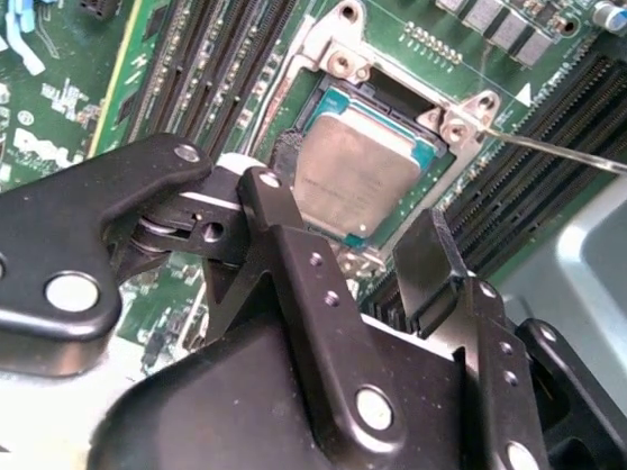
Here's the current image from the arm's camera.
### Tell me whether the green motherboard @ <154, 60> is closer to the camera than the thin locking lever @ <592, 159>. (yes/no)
No.

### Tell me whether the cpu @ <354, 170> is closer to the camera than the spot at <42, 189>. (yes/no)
No.

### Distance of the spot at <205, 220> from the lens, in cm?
Roughly 10.1 cm.

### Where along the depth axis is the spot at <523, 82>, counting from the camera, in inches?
Roughly 5.8 in.

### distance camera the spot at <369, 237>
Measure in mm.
Roughly 185 mm.

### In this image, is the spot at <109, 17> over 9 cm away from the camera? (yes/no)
Yes.

